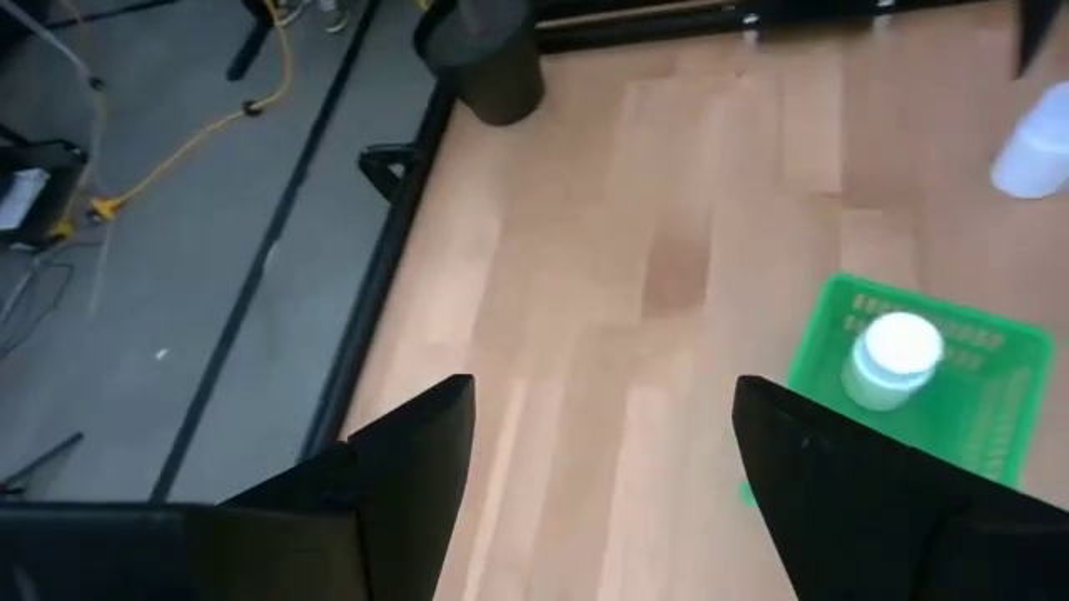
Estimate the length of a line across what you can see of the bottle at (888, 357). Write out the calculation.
Actual size ≈ 4.3 cm
Opposite edges: (863, 332), (920, 388)
Size in the image = √((920 - 863)² + (388 - 332)²) = 80 px
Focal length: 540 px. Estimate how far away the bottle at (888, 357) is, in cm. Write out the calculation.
Distance from the camera = focal length · actual size / size in the image = 540 · 4.3 / 80 = 29.0 cm
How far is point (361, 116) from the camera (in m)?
2.121
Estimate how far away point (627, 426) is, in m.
0.393
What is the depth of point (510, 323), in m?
0.461
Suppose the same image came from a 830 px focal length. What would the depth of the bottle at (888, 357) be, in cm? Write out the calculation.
Distance from the camera = focal length · actual size / size in the image = 830 · 4.3 / 80 = 44.6 cm
